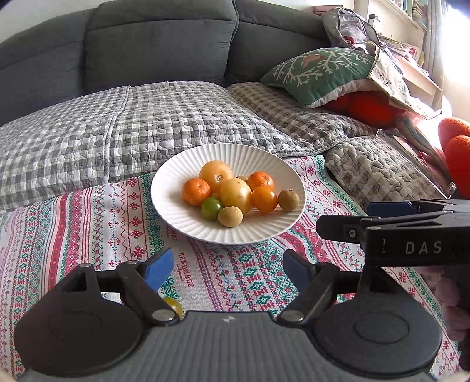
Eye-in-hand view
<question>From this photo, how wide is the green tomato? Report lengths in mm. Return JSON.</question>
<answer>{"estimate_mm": 23}</answer>
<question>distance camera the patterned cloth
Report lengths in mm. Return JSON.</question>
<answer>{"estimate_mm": 263}</answer>
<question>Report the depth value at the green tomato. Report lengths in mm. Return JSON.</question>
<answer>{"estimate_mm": 265}</answer>
